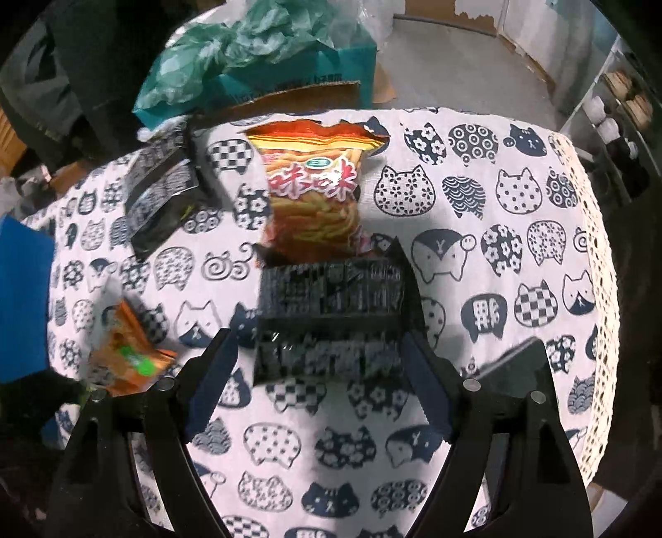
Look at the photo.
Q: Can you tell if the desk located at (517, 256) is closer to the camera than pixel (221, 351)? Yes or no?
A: No.
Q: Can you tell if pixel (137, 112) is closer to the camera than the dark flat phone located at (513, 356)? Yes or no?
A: No.
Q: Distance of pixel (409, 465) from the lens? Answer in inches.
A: Pixel (409, 465) sits about 5 in away.
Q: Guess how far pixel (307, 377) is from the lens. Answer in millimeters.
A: Roughly 124 mm from the viewpoint.
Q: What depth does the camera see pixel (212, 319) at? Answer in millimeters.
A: That's 172 mm.
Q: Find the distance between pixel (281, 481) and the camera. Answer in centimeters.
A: 13 cm from the camera.
